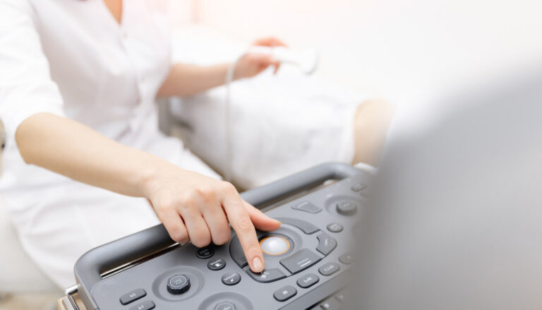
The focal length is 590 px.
The camera sees the gray push button at [299, 224] at a depth of 573 millimetres.
